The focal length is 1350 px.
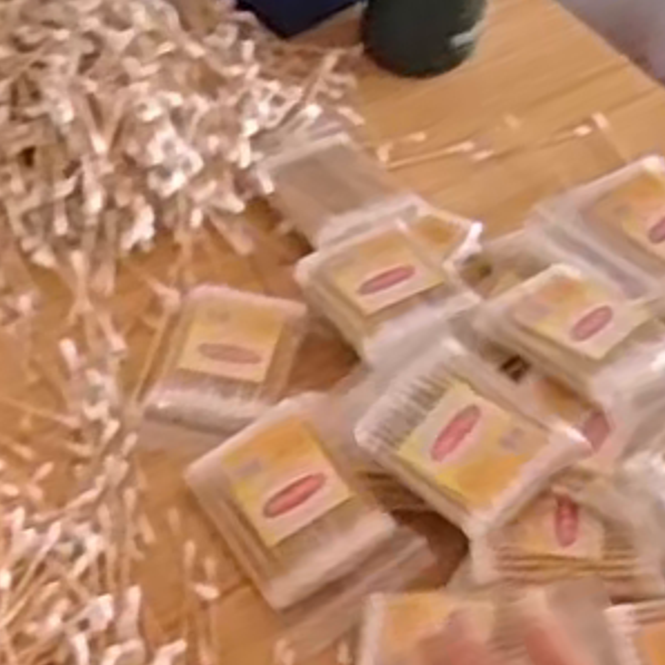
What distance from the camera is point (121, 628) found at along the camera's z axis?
525 millimetres

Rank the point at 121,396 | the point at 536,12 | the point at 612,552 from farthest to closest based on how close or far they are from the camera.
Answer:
the point at 536,12
the point at 121,396
the point at 612,552

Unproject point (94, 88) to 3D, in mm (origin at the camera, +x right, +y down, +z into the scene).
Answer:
(-118, -121, 665)

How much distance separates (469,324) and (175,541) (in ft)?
0.54

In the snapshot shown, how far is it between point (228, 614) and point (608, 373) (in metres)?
0.19

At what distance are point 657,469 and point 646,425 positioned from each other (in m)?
0.03

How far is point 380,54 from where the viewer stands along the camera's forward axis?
80.4cm

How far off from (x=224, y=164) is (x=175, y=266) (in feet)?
0.20

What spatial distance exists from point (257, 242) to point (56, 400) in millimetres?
138

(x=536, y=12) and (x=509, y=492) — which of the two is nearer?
(x=509, y=492)

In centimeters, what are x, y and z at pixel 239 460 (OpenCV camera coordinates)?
(-4.0, 5.5, 57.9)

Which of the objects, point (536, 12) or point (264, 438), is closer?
point (264, 438)

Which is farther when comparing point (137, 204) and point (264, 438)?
point (137, 204)

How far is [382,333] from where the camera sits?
2.000ft

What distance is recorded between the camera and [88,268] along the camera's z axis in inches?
25.86

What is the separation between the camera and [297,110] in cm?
75.2

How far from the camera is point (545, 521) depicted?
56.8 cm

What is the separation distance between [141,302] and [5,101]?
12.4 centimetres

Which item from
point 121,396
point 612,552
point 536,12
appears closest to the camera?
point 612,552

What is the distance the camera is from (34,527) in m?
0.54

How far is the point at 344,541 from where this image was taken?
0.57 m

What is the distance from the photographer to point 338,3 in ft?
2.63

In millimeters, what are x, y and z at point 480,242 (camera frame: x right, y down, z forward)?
(75, -46, 713)
